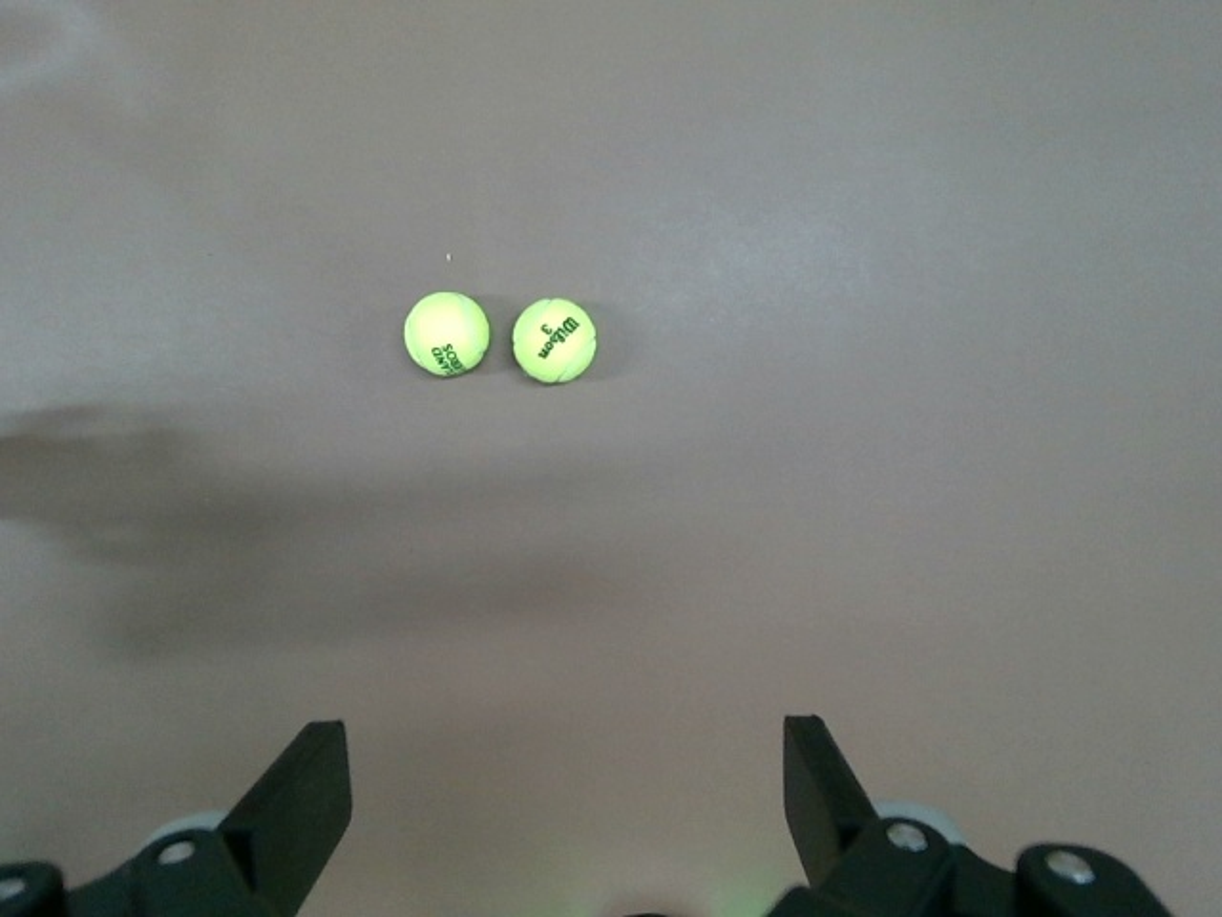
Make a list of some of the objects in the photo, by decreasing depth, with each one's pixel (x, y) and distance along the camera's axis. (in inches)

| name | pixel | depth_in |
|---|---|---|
| yellow tennis ball | [445, 335] | 22.9 |
| yellow tennis ball | [554, 339] | 22.9 |

